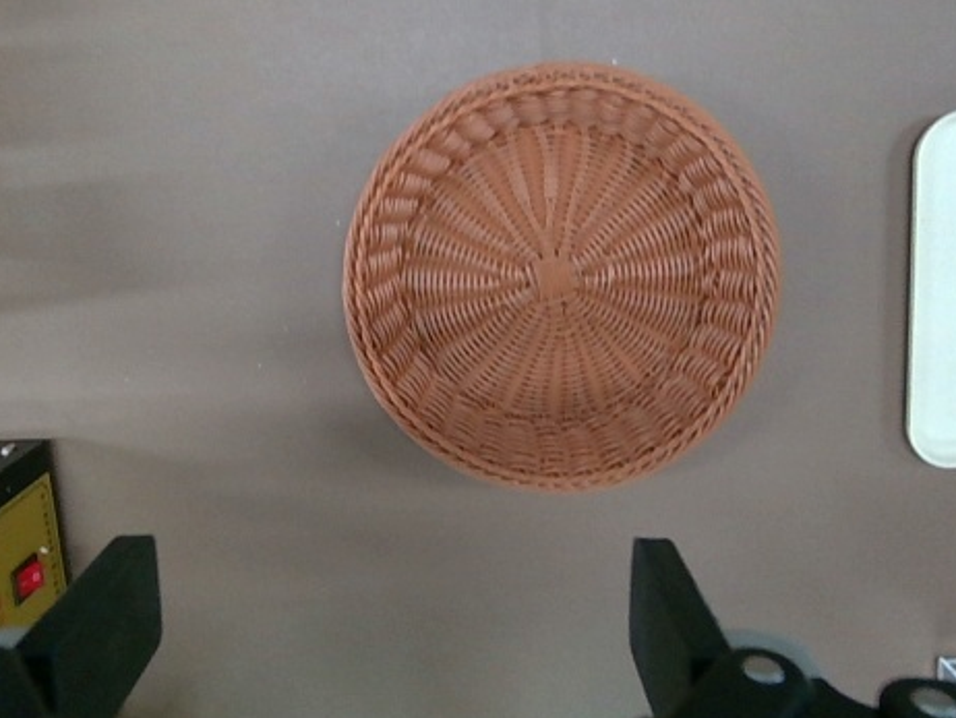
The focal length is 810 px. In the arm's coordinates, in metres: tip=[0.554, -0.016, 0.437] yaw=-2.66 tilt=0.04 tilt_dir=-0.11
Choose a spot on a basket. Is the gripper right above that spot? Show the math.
Basket: pixel (557, 278)
Spot straight below the gripper: (458, 279)
Gap right in the image ≈ 0.071 m
Gap up in the image ≈ 0.000 m
Image right, in the arm's axes = (cos(yaw), sin(yaw)) = (cos(-2.66), sin(-2.66)) = (-0.886, -0.463)
Image up, in the arm's axes = (-sin(yaw), cos(yaw)) = (0.463, -0.886)
Move = gap right × image right + gap up × image up = 0.071 × (-0.886, -0.463) + 0.000 × (0.463, -0.886) = (-0.063, -0.033) m
Goal = tip + move = (0.554, -0.016) + (-0.063, -0.033) = (0.491, -0.049) m
Distance to move = √((-0.063)² + (-0.033)²) = 0.071 m
Lined up (within 0.02 m)? 0.071 ≥ 0.02, so no
